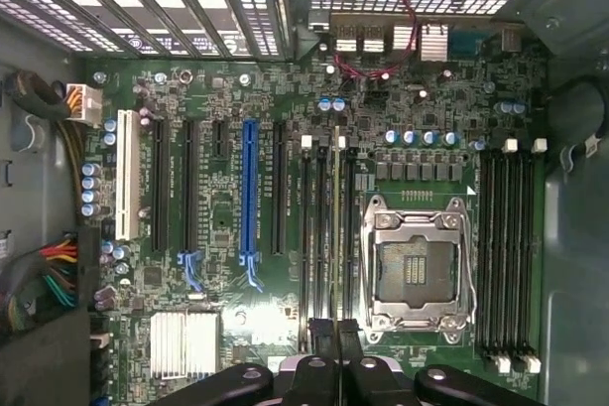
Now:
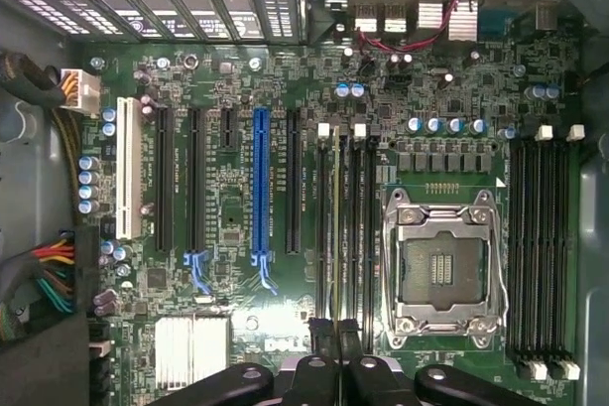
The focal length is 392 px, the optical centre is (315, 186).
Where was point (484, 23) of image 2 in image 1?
[456, 44]
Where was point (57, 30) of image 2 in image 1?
[63, 48]
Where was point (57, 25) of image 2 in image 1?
[63, 44]
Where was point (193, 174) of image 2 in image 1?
[187, 180]
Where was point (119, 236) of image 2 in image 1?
[118, 237]
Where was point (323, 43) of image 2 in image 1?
[308, 60]
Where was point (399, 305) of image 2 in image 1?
[375, 303]
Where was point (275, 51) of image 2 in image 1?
[263, 67]
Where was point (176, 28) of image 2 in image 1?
[172, 45]
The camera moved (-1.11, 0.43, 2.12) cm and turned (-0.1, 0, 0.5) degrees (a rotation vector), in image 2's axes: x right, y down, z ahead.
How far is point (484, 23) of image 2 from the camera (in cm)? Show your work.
Same point in image 1: (456, 44)
Lens distortion: small
With the camera's turn undone = (456, 44) rotated by (0.1, 0, -0.5) degrees = (455, 42)
Parallax in x = 455 - 484 = -29 px
Pixels from centre = 455 - 315 = 140 px
Depth = (focal length × move right - pixels from centre × move ahead) / parallax = (392 × (-1.11) - 140 × 2.12) / (-29) = (-435.12 - 296.8) / (-29) = -731.92 / (-29) = 25.2 cm
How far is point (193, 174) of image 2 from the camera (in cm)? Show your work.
Same point in image 1: (187, 180)
Lens distortion: small
With the camera's turn undone = (187, 180) rotated by (0.1, 0, -0.5) degrees = (187, 180)
Parallax in x = 187 - 193 = -6 px, too small to triangulate
Depth by eye ≈ 24.9 cm
